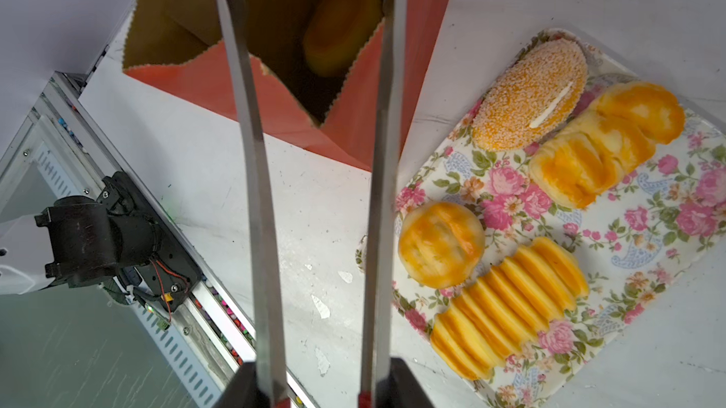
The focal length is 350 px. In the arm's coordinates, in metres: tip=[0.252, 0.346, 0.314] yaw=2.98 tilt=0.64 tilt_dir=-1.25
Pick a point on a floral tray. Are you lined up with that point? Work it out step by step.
Floral tray: at (713, 189)
Spot straight below the gripper: (321, 379)
Error right in the picture ≈ 0.254 m
Error up in the picture ≈ 0.067 m
Picture right, in the arm's axes = (cos(yaw), sin(yaw)) = (cos(2.98), sin(2.98)) = (-0.987, 0.161)
Picture up, in the arm's axes = (-sin(yaw), cos(yaw)) = (-0.161, -0.987)
Move = error right · picture right + error up · picture up = 0.254 · (-0.987, 0.161) + 0.067 · (-0.161, -0.987) = (-0.261, -0.025) m
Goal = tip + move = (0.252, 0.346) + (-0.261, -0.025) = (-0.009, 0.321) m
Length of the move = √((-0.261)² + (-0.025)²) = 0.262 m
Lined up (within 0.02 m)? 0.262 ≥ 0.02, so no
